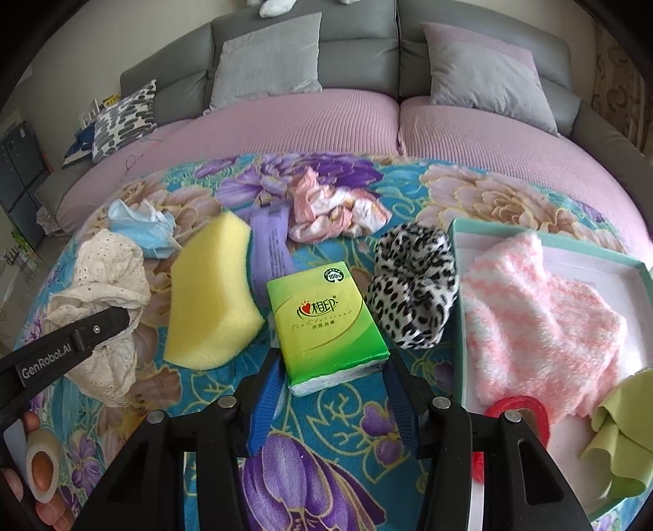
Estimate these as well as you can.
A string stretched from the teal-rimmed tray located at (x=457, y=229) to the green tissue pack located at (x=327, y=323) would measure 0.133 metres.
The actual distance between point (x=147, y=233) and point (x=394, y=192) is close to 0.262 metres.
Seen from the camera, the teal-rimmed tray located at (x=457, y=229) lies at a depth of 0.176 metres.
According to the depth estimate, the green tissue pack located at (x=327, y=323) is 0.116 metres from the camera.
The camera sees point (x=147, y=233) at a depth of 0.205 metres.
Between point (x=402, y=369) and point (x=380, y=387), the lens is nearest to point (x=402, y=369).
